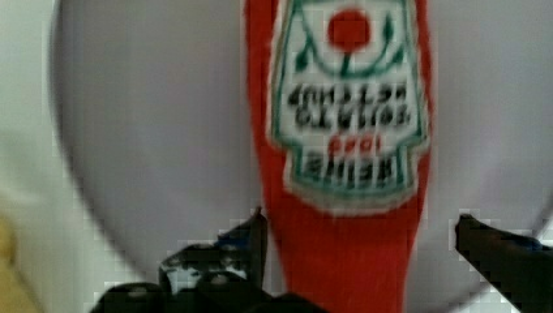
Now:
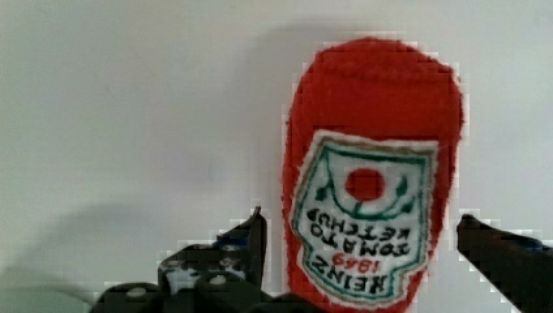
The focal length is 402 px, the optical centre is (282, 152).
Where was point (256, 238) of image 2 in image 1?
on the gripper
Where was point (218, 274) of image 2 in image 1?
on the gripper
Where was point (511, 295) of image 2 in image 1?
on the gripper
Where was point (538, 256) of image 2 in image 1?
on the gripper
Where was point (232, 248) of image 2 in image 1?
on the gripper
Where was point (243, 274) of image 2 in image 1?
on the gripper
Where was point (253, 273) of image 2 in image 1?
on the gripper
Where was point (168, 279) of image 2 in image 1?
on the gripper
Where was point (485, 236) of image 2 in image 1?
on the gripper
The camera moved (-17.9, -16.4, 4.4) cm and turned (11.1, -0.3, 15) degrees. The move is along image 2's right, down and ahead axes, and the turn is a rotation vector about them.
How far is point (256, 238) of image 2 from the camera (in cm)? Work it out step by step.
In image 1: it moves with the camera, so can't triangulate
Depth by eye: about 13.3 cm
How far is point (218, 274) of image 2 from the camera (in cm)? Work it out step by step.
In image 1: it moves with the camera, so can't triangulate
Depth by eye: about 10.4 cm
